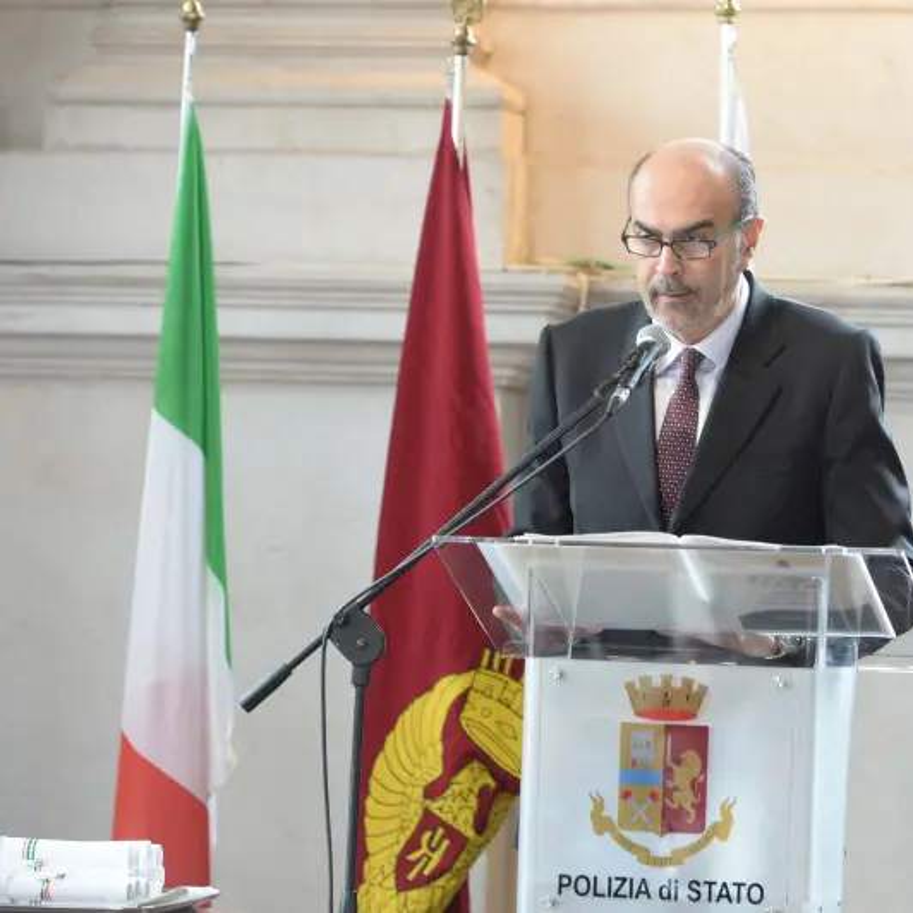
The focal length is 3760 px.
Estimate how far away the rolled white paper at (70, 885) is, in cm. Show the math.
Opposite edges: (0, 887), (160, 889)
Actual span ≈ 22.1 cm
Span in pixels = √((160 − 0)² + (889 − 887)²) = 160 px
Depth = focal length × actual span / span in pixels = 3760 × 22.1 / 160 = 519.4 cm
